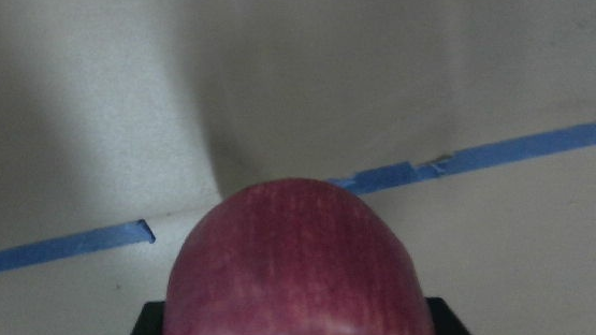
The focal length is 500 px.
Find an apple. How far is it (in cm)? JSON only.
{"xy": [296, 301], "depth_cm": 11.8}
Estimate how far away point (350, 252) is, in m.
0.127
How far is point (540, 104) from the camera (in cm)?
17.4
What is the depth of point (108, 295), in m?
0.208
